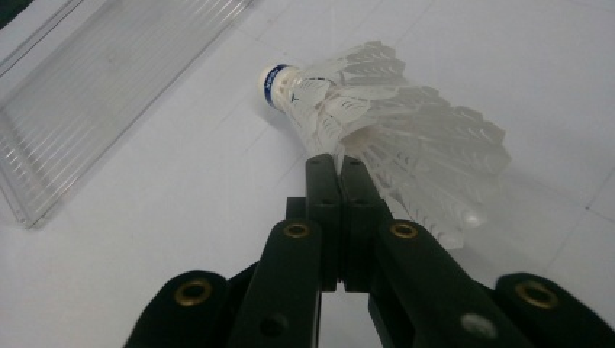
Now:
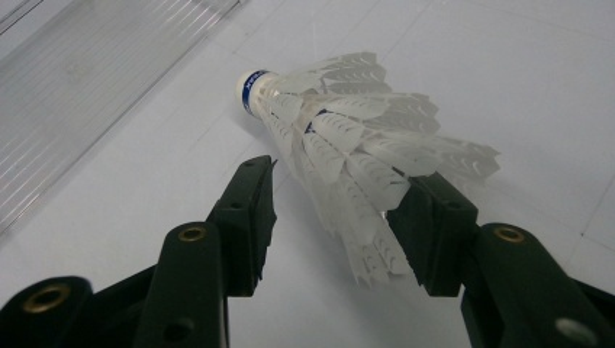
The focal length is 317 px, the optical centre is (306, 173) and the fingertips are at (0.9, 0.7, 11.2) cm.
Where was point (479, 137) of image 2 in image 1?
[489, 115]
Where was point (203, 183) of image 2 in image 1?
[227, 159]
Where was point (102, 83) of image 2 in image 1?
[138, 69]
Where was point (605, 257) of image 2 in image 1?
[608, 230]
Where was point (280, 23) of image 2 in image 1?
[301, 10]
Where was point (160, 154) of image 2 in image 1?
[189, 134]
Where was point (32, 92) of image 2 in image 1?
[79, 79]
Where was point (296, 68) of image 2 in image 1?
[316, 59]
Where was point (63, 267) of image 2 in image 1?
[106, 232]
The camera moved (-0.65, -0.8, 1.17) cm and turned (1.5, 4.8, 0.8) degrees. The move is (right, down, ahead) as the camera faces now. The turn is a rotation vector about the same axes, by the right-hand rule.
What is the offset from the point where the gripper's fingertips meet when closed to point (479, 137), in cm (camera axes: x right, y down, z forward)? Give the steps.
In image 1: (489, 115)
Lens distortion: small
With the camera's turn undone = (489, 115) rotated by (-1.5, -4.8, -0.8) degrees = (454, 124)
Parallax in x = 454 - 479 = -25 px
Pixels from centre = 454 - 306 = 148 px
Depth = (focal length · move right - pixels from centre · move ahead) / parallax = (317 · (-0.65) - 148 · 1.17) / (-25) = (-206.05 - 173.16) / (-25) = -379.21 / (-25) = 15.2 cm
Right of the camera = (x - centre x) · depth / focal length = (479 - 306) · 15.2 / 317 = 8.3 cm
Down from the camera = (y - centre y) · depth / focal length = (137 - 173) · 15.2 / 317 = -1.7 cm
From the fingertips = (right, down, depth) - fingertips = (8.3, -1.7, 15.2) - (0.9, 0.7, 11.2) = (7.4, -2.4, 4.0) cm
Between the fingers? no
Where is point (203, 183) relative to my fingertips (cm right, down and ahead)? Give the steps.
In image 1: (227, 159)
Lens distortion: small
With the camera's turn undone = (227, 159) rotated by (-1.5, -4.8, -0.8) degrees = (198, 168)
Parallax in y = 168 - 183 = -15 px
Pixels from centre = 168 - 173 = -5 px
Depth = (focal length · move down - pixels from centre · move ahead) / parallax = (317 · (-0.8) - (-5) · 1.17) / (-15) = (-253.6 - (-5.85)) / (-15) = -247.75 / (-15) = 16.5 cm
Right of the camera = (x - centre x) · depth / focal length = (203 - 306) · 16.5 / 317 = -5.4 cm
Down from the camera = (y - centre y) · depth / focal length = (183 - 173) · 16.5 / 317 = 0.5 cm
From the fingertips = (right, down, depth) - fingertips = (-5.4, 0.5, 16.5) - (0.9, 0.7, 11.2) = (-6.3, -0.2, 5.3) cm
Between the fingers? no
